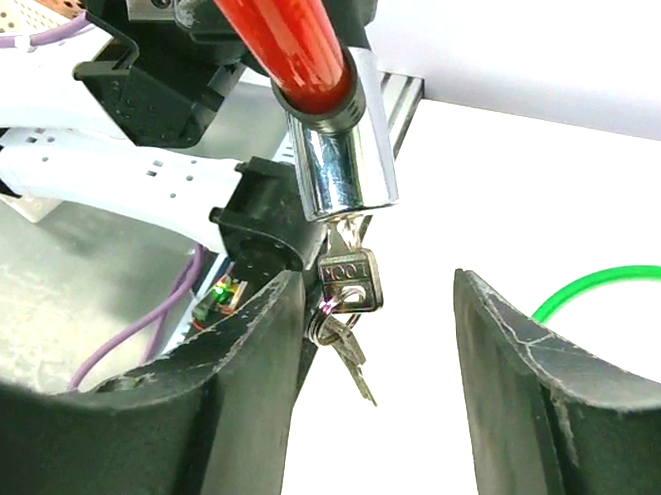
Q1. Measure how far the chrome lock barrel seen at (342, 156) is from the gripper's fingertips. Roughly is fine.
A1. ~4 cm

